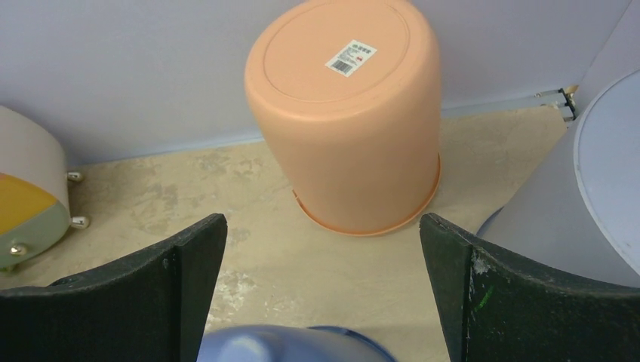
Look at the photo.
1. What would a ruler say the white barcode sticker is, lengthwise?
about 0.041 m
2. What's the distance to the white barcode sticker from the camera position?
about 0.313 m
